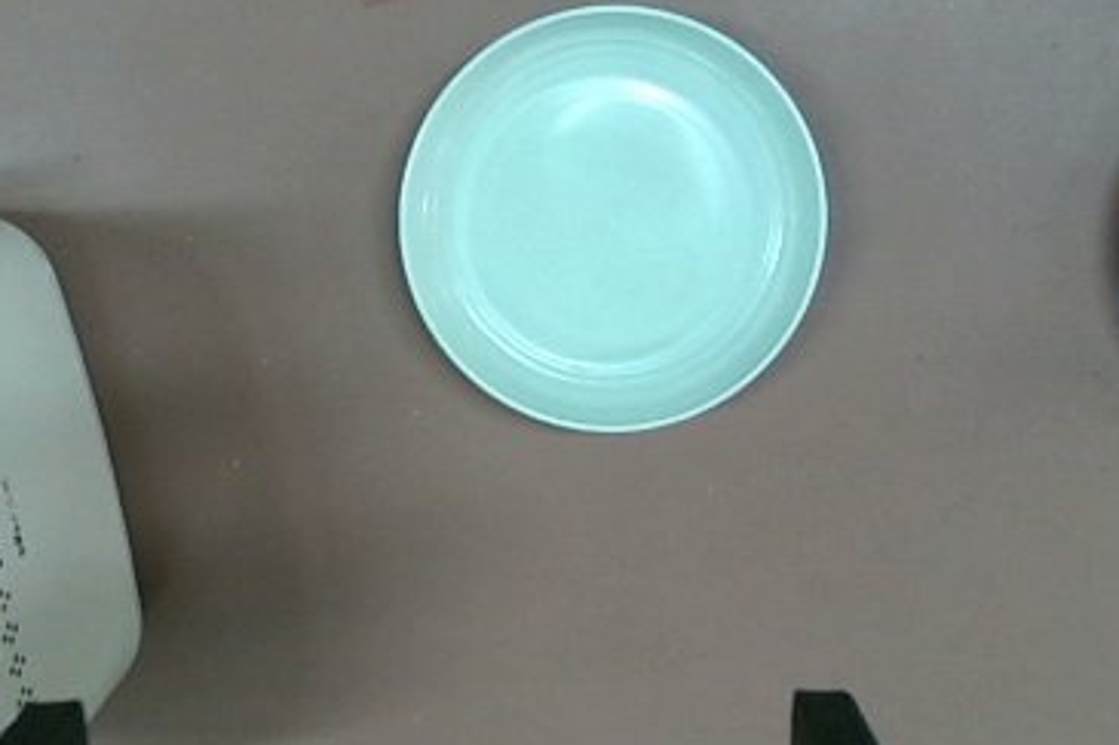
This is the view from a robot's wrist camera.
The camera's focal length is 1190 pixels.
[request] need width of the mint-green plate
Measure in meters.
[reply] 0.202 m.
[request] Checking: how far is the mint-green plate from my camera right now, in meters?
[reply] 0.573 m.
